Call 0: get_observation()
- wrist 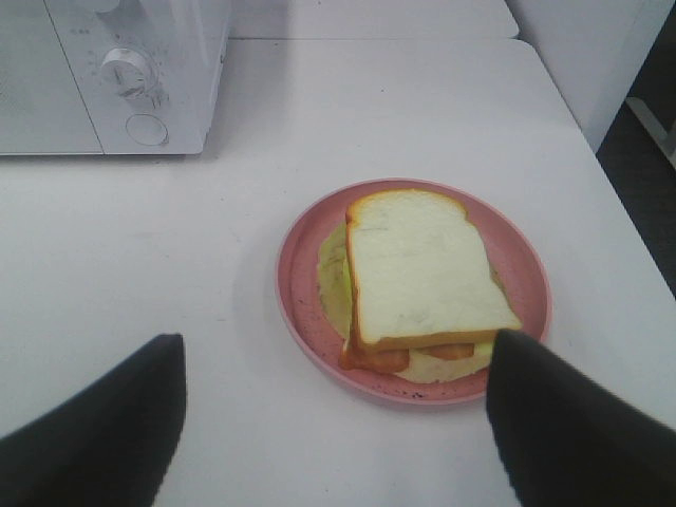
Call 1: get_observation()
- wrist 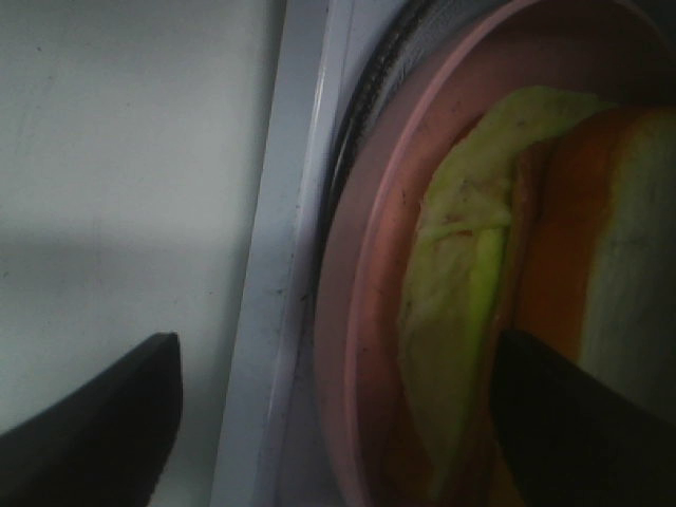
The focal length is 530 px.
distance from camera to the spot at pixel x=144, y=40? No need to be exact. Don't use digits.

Eighteen centimetres.

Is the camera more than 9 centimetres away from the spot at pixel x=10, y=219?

Yes.

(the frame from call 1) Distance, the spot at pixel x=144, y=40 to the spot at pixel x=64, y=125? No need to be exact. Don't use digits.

Four centimetres.

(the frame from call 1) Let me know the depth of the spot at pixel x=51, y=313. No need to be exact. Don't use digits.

Seventeen centimetres.

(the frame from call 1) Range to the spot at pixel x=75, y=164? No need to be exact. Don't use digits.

Seventeen centimetres.

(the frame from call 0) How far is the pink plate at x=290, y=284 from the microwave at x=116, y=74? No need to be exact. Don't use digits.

Twenty-two centimetres.

